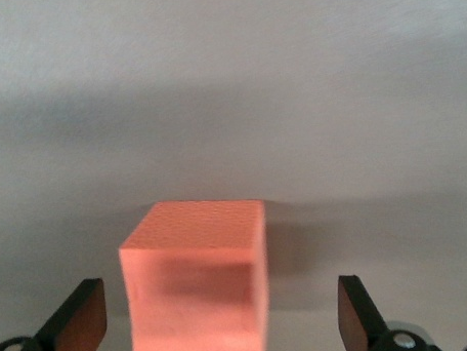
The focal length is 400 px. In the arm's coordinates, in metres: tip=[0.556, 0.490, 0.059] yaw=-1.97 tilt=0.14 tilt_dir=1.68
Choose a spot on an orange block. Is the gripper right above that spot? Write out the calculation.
Orange block: at (196, 285)
Spot straight below the gripper: (222, 282)
Offset right in the picture: about -0.010 m
Offset up in the picture: about 0.002 m
Picture right, in the arm's axes = (cos(yaw), sin(yaw)) = (cos(-1.97), sin(-1.97)) = (-0.389, -0.921)
Picture up, in the arm's axes = (-sin(yaw), cos(yaw)) = (0.921, -0.389)
Move = offset right * picture right + offset up * picture up = -0.010 * (-0.389, -0.921) + 0.002 * (0.921, -0.389) = (0.006, 0.008) m
New position = tip + move = (0.556, 0.490) + (0.006, 0.008) = (0.562, 0.498) m
Length of the move = sqrt(0.006^2 + 0.008^2) = 0.010 m
Lined up (within 0.02 m)? 0.010 < 0.02, so yes
